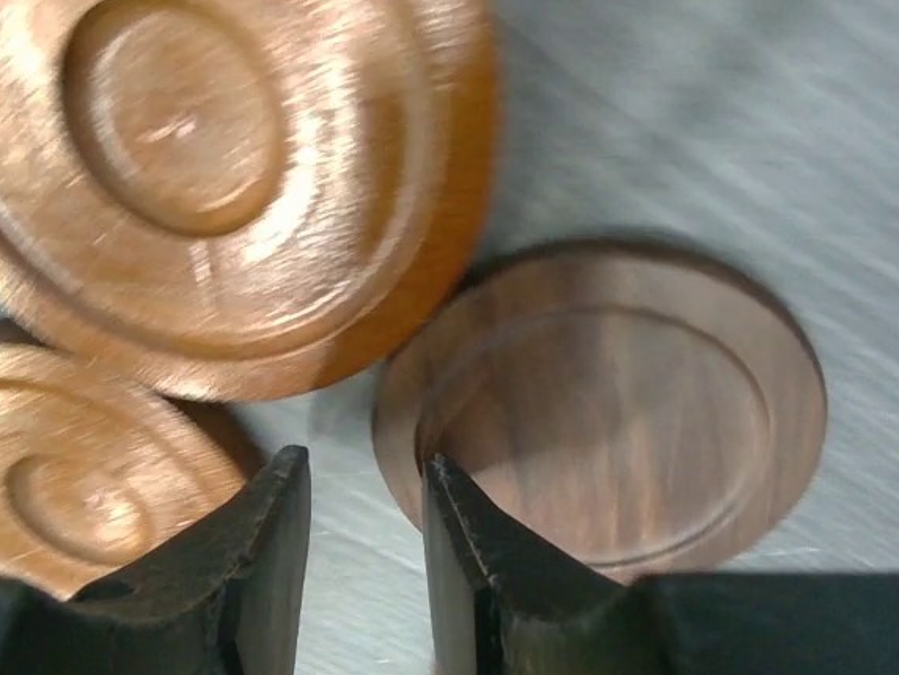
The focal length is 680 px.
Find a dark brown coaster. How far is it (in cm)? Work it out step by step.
Pixel: (609, 381)
Edge pixels: (403, 349), (817, 460)
Size in pixels = √((817 - 403)² + (460 - 349)²) = 429 px
Real size ≈ 8.6 cm
Distance = focal length · real size / size in pixels = 680 · 8.6 / 429 = 13.6 cm
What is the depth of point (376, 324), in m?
0.131
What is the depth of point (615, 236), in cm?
12.1
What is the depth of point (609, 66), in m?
0.106
